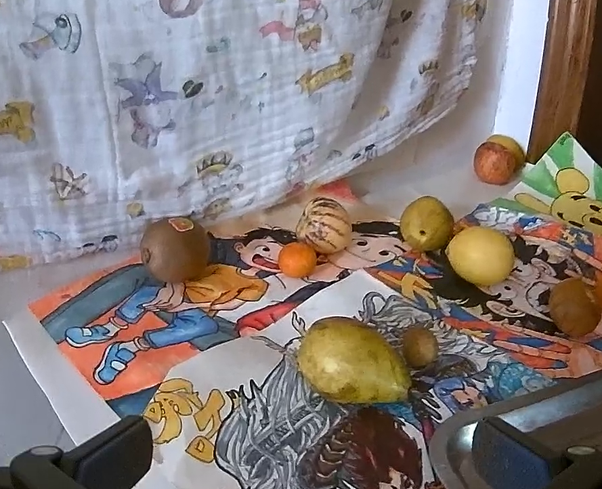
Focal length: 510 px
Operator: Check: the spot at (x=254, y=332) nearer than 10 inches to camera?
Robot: Nope.
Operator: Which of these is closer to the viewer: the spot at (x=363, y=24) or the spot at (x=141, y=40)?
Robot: spot at (x=141, y=40)
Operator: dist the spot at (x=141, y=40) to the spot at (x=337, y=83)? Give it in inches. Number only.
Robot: 8.2
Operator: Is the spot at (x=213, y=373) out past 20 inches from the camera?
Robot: Nope.
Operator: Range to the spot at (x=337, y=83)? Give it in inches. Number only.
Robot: 19.1
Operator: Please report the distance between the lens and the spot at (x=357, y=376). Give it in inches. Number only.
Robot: 11.4
